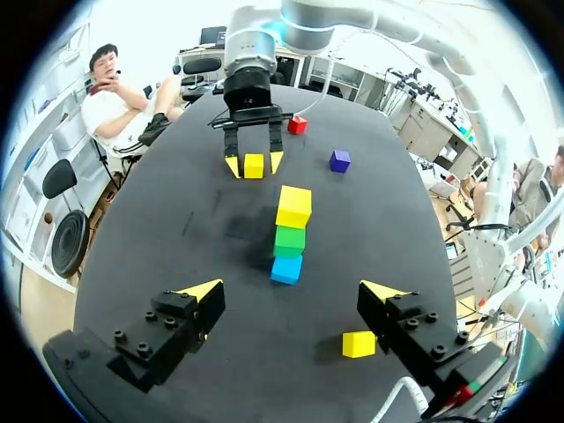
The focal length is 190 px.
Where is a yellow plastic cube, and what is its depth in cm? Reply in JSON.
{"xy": [253, 160], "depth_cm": 28.5}
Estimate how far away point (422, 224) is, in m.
0.32
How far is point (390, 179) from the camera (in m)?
0.38
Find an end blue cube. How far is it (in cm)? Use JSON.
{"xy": [286, 269], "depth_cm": 20.0}
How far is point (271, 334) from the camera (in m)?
0.18
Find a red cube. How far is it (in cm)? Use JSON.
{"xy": [296, 125], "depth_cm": 37.9}
